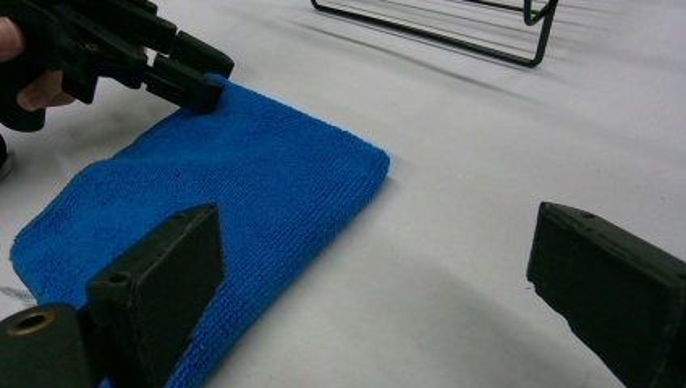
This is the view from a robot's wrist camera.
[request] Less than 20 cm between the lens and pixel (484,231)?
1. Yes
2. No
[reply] 1
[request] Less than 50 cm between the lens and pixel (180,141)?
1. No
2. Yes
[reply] 2
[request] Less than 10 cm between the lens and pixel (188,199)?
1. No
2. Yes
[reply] 1
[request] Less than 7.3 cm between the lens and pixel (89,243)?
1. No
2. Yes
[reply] 1
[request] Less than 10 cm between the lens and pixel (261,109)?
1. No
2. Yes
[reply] 1
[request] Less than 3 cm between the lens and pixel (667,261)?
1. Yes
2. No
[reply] 2
